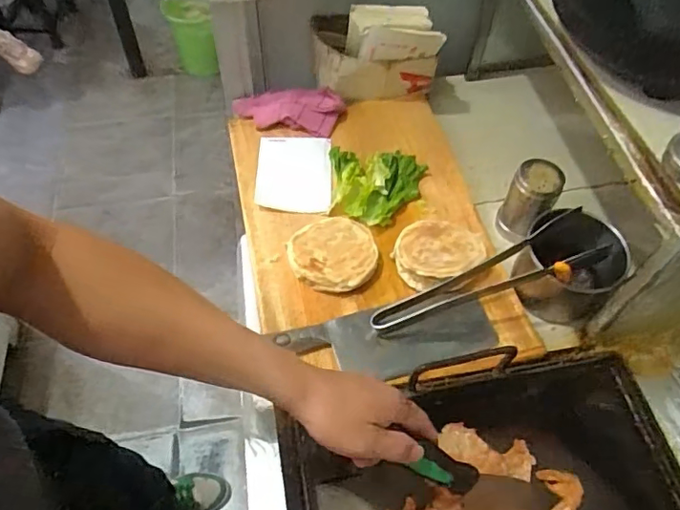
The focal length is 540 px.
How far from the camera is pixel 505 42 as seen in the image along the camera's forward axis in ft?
2.967

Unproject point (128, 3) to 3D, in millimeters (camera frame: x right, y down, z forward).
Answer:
(-877, -1042, 2218)

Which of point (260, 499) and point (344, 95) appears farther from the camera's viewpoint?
point (260, 499)

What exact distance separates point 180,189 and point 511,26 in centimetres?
133.1

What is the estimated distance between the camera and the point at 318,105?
85.4 centimetres

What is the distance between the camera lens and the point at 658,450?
2.014 feet

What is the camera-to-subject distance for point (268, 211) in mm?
762

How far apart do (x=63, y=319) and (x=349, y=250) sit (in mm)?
380

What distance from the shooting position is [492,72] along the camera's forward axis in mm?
964

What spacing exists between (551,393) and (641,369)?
152 millimetres

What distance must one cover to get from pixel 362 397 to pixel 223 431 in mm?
1055

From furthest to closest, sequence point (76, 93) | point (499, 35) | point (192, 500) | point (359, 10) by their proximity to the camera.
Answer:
point (76, 93)
point (192, 500)
point (499, 35)
point (359, 10)

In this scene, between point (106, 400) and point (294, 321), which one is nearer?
point (294, 321)

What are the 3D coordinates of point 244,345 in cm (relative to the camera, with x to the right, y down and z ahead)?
(-7.6, 7.2, 42.9)

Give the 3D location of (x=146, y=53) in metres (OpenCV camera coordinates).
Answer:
(-0.805, -0.836, 2.226)

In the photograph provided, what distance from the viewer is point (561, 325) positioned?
706 millimetres

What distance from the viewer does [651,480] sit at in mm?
594

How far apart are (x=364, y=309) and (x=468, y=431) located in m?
0.186

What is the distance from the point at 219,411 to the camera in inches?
55.55

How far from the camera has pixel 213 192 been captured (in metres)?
1.837

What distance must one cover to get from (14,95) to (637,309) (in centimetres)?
225.5

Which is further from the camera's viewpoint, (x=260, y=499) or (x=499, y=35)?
(x=260, y=499)

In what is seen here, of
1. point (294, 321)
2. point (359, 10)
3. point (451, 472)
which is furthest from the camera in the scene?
point (359, 10)
